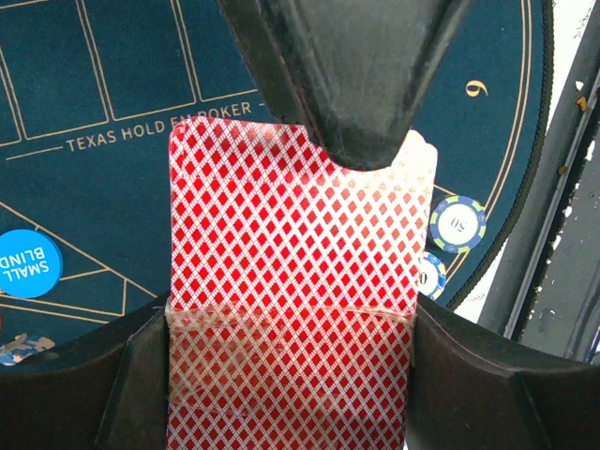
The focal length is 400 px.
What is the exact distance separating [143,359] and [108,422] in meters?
0.02

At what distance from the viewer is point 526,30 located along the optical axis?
28.9 cm

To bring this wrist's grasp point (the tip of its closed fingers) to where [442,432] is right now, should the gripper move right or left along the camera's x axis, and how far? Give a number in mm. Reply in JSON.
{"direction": "right", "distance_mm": 32}

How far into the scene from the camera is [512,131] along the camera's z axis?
0.968 feet

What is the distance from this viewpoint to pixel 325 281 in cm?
10.1

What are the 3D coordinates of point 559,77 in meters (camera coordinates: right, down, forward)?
(0.193, -0.110, 0.298)

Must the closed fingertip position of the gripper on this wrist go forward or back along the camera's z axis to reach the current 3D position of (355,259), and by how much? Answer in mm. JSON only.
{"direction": "back", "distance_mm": 48}

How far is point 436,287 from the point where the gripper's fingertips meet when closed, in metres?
0.17

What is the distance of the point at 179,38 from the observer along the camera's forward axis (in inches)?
11.03

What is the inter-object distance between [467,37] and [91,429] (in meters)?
0.32

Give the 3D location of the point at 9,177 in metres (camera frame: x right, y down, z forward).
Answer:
(-0.206, -0.034, 0.285)

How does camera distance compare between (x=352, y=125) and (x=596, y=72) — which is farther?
(x=596, y=72)

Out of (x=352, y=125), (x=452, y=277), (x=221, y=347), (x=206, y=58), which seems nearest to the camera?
(x=352, y=125)

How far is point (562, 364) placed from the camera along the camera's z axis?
68 millimetres

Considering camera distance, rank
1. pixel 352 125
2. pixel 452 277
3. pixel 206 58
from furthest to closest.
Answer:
pixel 452 277, pixel 206 58, pixel 352 125

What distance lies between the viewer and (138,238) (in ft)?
0.96

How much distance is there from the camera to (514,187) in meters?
0.30

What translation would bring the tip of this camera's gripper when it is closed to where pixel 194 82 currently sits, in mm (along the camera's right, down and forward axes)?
(-73, -120, 134)

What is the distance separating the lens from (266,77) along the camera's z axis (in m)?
0.12

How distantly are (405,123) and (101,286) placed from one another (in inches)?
11.19

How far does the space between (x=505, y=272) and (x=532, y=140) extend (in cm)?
10.3

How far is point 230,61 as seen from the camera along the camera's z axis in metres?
0.28

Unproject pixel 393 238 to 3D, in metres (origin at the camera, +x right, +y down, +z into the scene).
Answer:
(0.023, 0.003, 0.101)

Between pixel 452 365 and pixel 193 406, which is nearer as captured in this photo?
pixel 452 365

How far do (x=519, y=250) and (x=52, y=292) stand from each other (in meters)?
0.36

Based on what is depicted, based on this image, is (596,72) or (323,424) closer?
(323,424)
